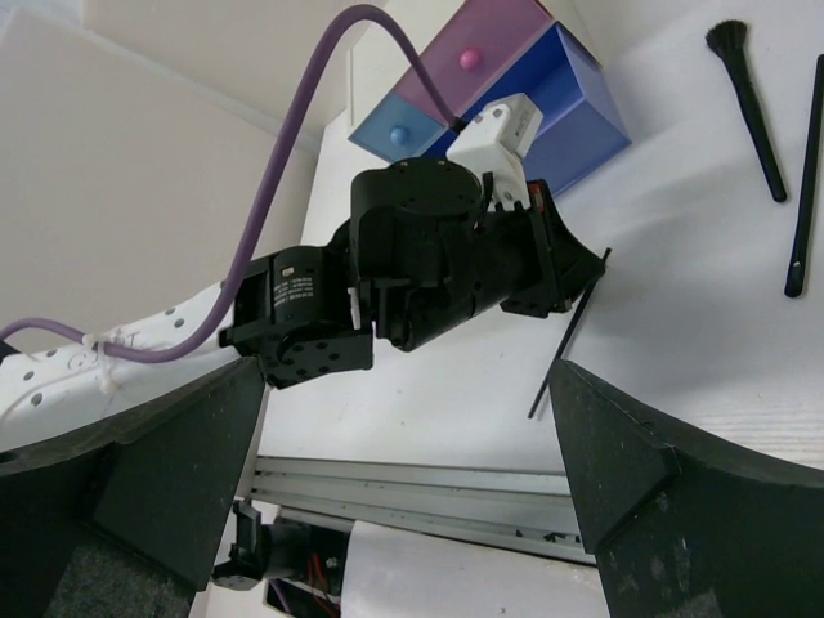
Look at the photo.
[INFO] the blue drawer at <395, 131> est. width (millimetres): 73
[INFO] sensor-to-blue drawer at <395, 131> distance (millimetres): 548
